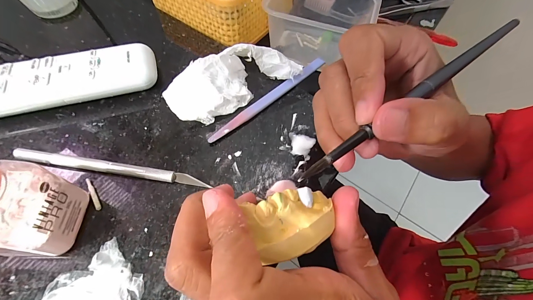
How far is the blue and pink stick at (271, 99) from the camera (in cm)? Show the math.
Opposite edges: (208, 141), (323, 60)
Actual size parallel to the image plane ≈ 12.3 cm
Size in the image = √((323 - 208)² + (141 - 60)²) = 141 px
Focal length ≈ 240 px
Distance from the camera = focal length · actual size / size in the image = 240 · 12.3 / 141 = 20.9 cm
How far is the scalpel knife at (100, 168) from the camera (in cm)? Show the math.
Opposite edges: (12, 153), (202, 182)
Actual size parallel to the image plane ≈ 13.7 cm
Size in the image = √((202 - 12)² + (182 - 153)²) = 192 px
Distance from the camera = focal length · actual size / size in the image = 240 · 13.7 / 192 = 17.1 cm
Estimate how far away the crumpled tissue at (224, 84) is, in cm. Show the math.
Opposite edges: (171, 111), (276, 50)
Actual size parallel to the image plane ≈ 10.3 cm
Size in the image = √((276 - 171)² + (111 - 50)²) = 121 px
Distance from the camera = focal length · actual size / size in the image = 240 · 10.3 / 121 = 20.4 cm
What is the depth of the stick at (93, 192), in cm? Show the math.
Opposite edges: (87, 178), (99, 210)
Actual size parallel to the image plane ≈ 2.4 cm
Size in the image = √((99 - 87)² + (210 - 178)²) = 34 px
Distance from the camera = focal length · actual size / size in the image = 240 · 2.4 / 34 = 16.9 cm
